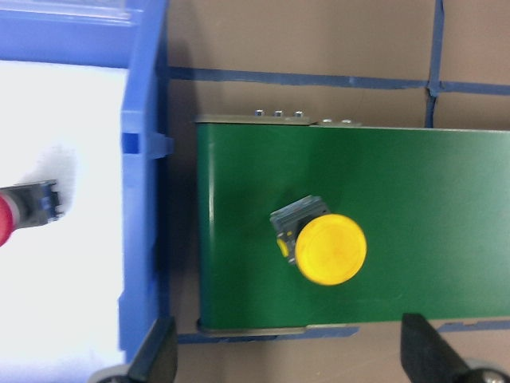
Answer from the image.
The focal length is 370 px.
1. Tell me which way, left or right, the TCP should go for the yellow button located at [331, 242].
Right
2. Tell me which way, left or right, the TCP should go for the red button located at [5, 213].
Left
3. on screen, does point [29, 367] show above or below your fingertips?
Below
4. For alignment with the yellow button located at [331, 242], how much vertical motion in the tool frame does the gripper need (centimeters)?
Up 2.2 centimeters
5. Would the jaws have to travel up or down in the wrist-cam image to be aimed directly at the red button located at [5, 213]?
Up
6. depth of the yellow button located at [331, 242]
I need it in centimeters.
21.6 centimeters
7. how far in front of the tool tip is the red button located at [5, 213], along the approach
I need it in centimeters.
7.4 centimeters
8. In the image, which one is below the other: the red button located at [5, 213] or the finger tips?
The finger tips
